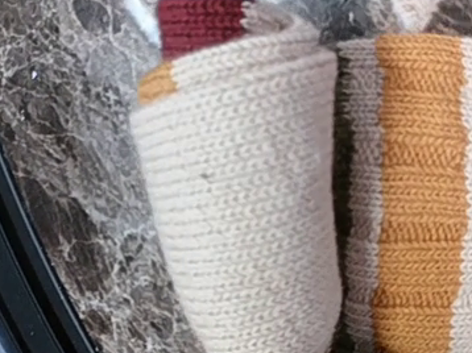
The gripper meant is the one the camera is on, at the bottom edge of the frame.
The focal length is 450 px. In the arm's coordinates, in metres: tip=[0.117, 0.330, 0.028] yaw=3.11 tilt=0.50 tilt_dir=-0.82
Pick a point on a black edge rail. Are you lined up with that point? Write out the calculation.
Black edge rail: at (29, 307)
Where the gripper would land: (267, 350)
Error right in the picture ≈ -0.098 m
Error up in the picture ≈ -0.027 m (measured parallel to the ground, though from here the point appears above the landing spot)
Picture right, in the arm's axes = (cos(yaw), sin(yaw)) = (cos(3.11), sin(3.11)) = (-1.000, 0.032)
Picture up, in the arm's axes = (-sin(yaw), cos(yaw)) = (-0.032, -1.000)
Move = error right * picture right + error up * picture up = -0.098 * (-1.000, 0.032) + (-0.027) * (-0.032, -1.000) = (0.099, 0.024) m
New position = tip + move = (0.117, 0.330) + (0.099, 0.024) = (0.216, 0.354) m
Length of the move = sqrt(0.099^2 + 0.024^2) = 0.102 m
Lined up (within 0.02 m)? 0.102 >= 0.02, so no
